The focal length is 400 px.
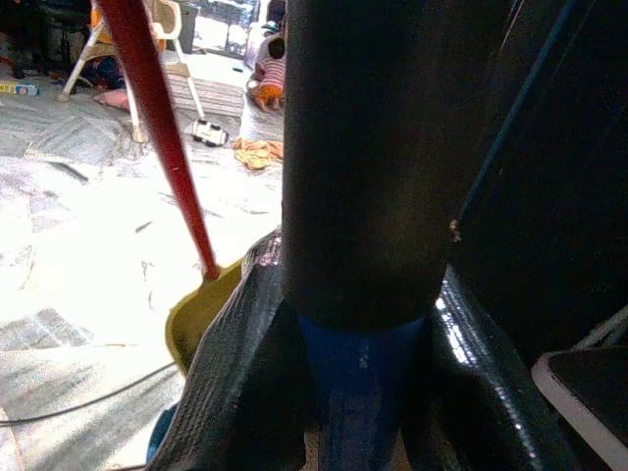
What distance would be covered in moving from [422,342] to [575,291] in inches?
39.26

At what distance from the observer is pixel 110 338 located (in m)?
1.059

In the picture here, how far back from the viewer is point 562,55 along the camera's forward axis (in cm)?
59.9

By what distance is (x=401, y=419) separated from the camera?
0.227 ft

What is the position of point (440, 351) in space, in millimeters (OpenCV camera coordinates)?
(18, 18, 59)

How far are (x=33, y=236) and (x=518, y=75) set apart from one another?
1.454m

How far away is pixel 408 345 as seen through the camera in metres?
0.061

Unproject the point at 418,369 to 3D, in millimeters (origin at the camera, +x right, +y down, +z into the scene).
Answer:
(16, 23, 64)

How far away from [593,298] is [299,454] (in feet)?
3.450

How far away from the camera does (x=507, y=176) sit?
2.299 feet

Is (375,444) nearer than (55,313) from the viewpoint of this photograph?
Yes

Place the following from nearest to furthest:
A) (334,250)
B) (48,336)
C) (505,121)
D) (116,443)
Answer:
1. (334,250)
2. (505,121)
3. (116,443)
4. (48,336)

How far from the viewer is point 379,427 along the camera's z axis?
67mm

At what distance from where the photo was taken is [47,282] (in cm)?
117.3

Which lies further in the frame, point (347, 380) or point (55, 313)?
point (55, 313)

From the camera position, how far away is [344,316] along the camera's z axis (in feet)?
0.187

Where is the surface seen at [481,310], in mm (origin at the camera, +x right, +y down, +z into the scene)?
(26, 13, 64)

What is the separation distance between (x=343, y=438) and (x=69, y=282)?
1354 millimetres

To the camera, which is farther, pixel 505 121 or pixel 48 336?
pixel 48 336

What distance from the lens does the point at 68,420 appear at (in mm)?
860

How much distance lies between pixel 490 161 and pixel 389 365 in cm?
69.2

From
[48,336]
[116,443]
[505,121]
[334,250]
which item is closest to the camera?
[334,250]

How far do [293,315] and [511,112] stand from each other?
68.3 cm
